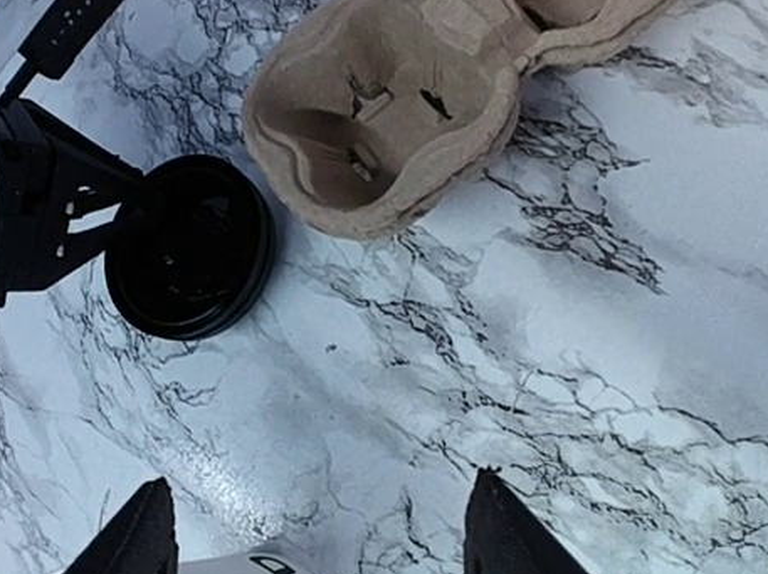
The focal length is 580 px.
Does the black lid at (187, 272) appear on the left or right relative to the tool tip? Left
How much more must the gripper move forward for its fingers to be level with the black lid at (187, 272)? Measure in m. About 0.177 metres
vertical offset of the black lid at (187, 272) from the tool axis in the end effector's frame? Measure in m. 0.059 metres down
